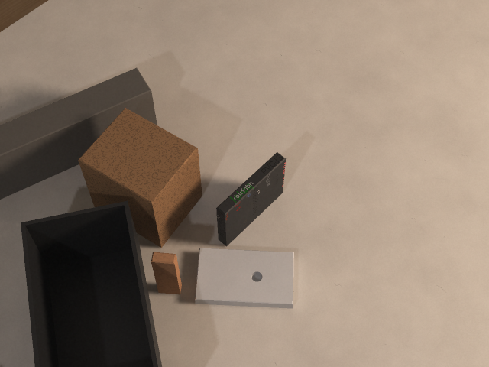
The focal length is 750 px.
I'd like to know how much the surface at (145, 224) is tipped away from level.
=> Approximately 90°
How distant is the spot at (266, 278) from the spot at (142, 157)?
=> Approximately 0.125 m
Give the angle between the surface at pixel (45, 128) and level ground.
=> Approximately 0°
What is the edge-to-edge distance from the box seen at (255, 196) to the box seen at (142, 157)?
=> Approximately 0.032 m
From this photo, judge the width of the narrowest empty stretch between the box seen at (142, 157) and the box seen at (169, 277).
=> Approximately 0.029 m
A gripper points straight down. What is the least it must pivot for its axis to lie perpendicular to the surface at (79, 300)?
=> Approximately 0°
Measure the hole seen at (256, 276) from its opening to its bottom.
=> Approximately 0.005 m
